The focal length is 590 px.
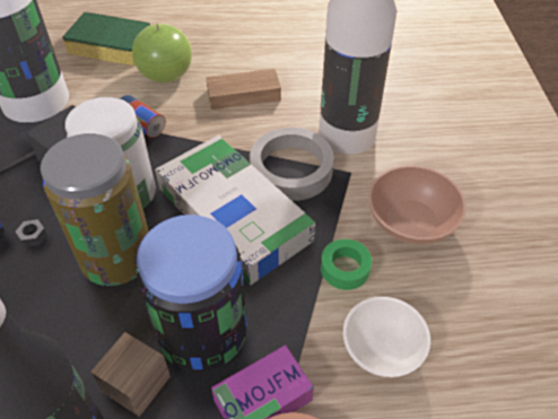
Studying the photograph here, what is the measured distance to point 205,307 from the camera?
0.479 metres

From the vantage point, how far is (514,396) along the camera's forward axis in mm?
553

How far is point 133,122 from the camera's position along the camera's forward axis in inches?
24.16

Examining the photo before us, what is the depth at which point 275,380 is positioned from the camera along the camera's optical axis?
0.530 meters

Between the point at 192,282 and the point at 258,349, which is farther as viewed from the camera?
the point at 258,349

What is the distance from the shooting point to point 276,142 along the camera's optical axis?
0.745m

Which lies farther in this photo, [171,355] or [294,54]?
[294,54]

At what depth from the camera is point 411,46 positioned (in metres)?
0.900

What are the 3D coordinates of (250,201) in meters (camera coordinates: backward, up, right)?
(-0.656, 0.009, -0.032)

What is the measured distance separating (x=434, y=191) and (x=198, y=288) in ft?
1.126

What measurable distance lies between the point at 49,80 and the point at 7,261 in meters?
0.249

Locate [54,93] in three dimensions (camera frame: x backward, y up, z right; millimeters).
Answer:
(-781, 153, -294)

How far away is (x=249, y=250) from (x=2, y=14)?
1.270ft

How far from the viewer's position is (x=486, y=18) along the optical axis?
3.115 ft

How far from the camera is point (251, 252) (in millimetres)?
613

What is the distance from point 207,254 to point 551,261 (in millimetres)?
395

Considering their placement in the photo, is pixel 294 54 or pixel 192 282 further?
pixel 294 54
